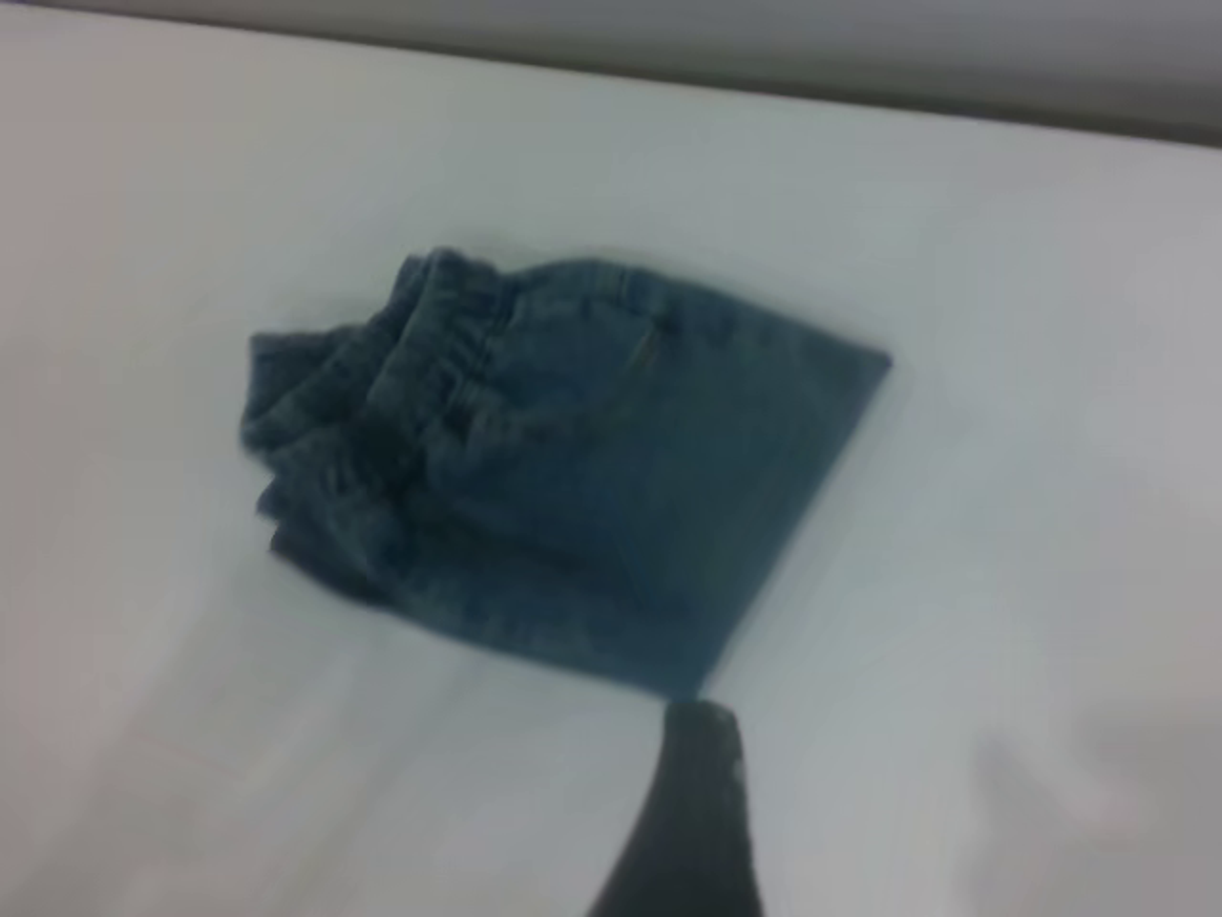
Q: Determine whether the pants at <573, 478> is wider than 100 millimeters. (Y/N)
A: Y.
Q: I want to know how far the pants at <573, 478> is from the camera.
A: Its depth is about 576 millimeters.
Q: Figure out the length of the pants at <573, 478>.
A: Maybe 301 millimeters.
